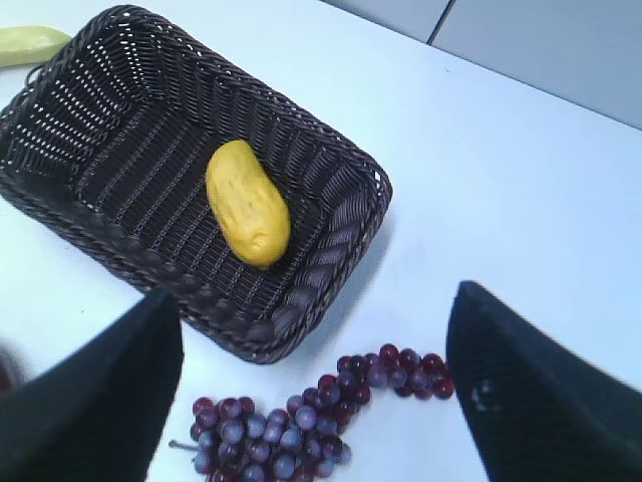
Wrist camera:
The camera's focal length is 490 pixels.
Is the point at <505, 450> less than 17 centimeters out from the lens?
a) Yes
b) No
a
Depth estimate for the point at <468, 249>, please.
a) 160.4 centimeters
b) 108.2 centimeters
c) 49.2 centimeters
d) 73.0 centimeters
c
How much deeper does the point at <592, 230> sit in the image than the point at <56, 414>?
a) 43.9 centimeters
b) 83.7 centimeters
a
